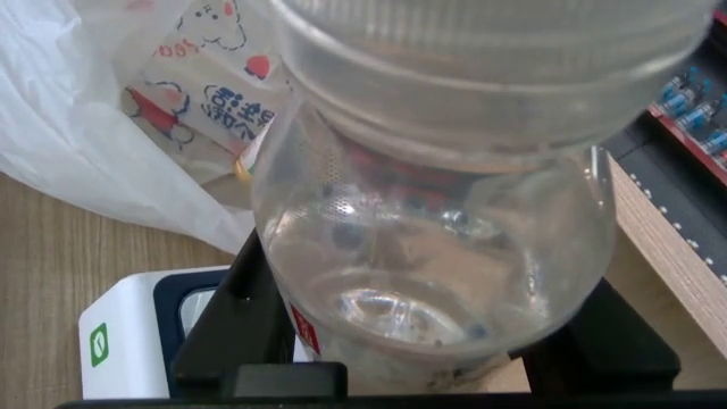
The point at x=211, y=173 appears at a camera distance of 32.7 cm.
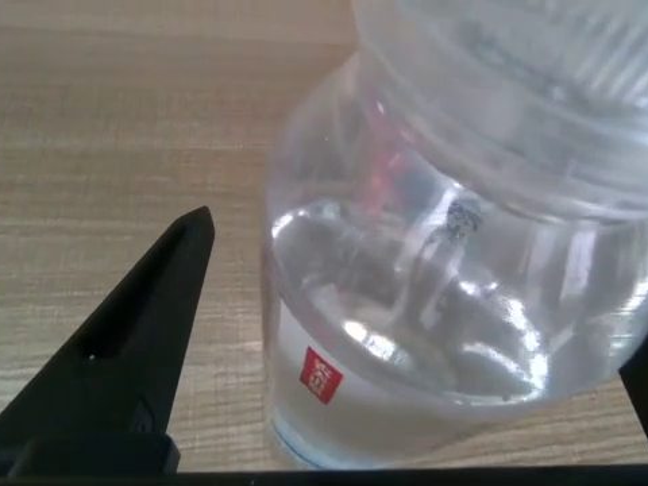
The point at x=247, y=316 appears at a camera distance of 20.0 cm.
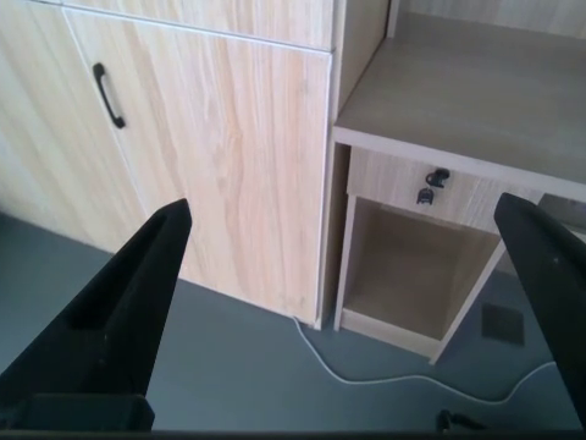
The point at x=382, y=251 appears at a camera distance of 120.5 cm.
